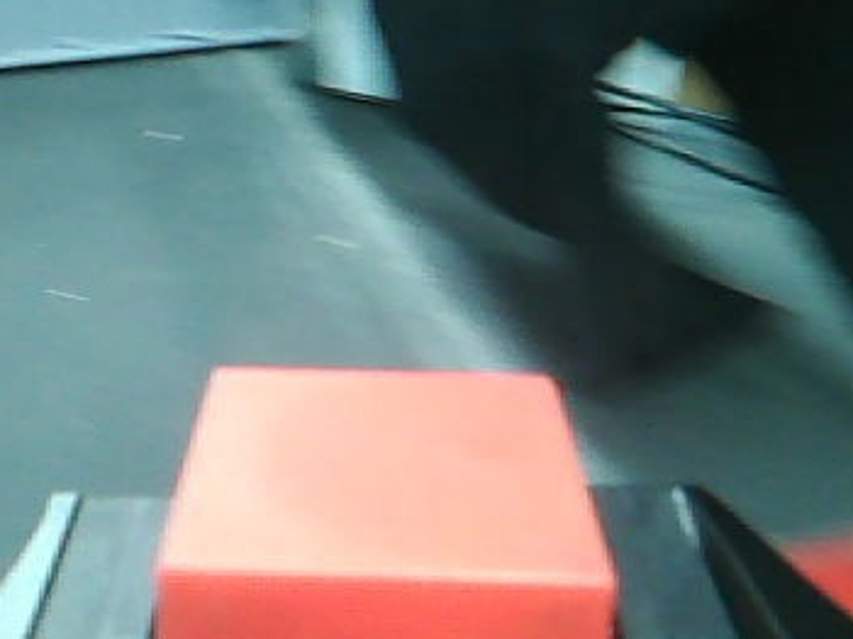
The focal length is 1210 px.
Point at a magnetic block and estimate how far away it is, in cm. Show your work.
Location: (388, 589)
Opposite edges: (159, 619), (610, 619)
Size in pixels = 610 - 159 = 451 px
Physical size ≈ 3.4 cm
Distance = focal length × physical size / size in pixels = 1210 × 3.4 / 451 = 9.1 cm
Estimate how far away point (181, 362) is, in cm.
62.5
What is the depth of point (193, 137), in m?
0.913
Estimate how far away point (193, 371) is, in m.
0.617
